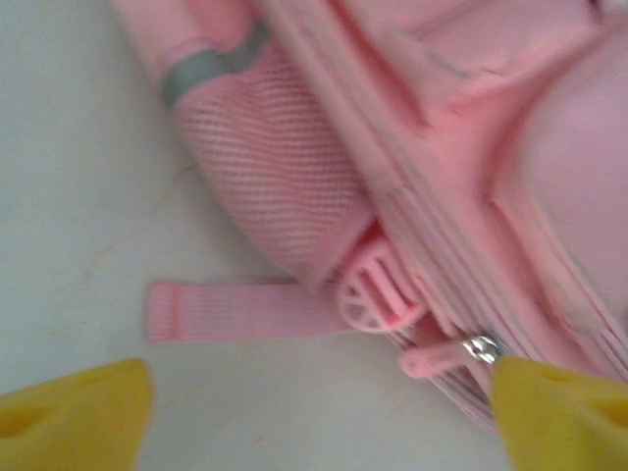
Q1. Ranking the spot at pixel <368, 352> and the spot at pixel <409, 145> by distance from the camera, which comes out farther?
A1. The spot at pixel <368, 352>

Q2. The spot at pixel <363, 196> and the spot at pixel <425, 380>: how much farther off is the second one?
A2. 6.3 centimeters

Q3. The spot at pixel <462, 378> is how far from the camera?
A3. 15.8 centimeters

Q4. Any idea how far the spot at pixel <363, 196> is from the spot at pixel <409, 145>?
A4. 2.4 centimeters

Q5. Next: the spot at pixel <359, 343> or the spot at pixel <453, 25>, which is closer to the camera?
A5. The spot at pixel <453, 25>

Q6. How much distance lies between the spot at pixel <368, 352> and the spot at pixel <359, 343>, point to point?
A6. 0.7 centimeters

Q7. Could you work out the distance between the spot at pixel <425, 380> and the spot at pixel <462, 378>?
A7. 4.7 centimeters

